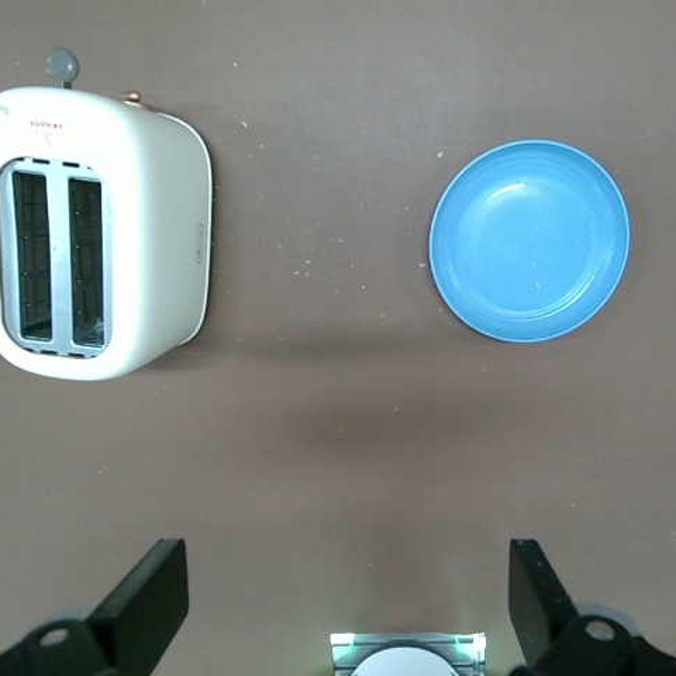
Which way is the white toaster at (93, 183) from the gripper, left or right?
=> left
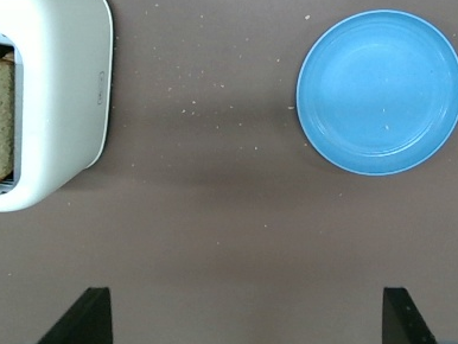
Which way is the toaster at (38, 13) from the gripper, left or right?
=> left
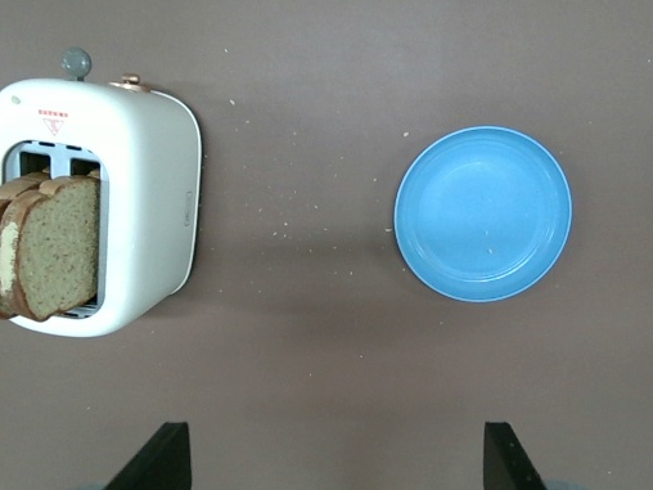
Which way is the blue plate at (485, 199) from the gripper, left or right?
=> right
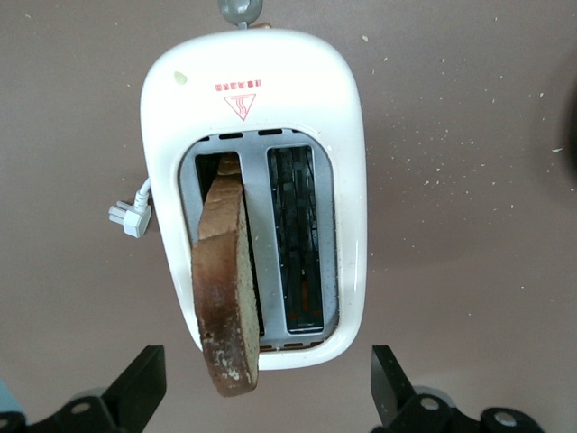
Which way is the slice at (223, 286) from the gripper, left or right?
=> left
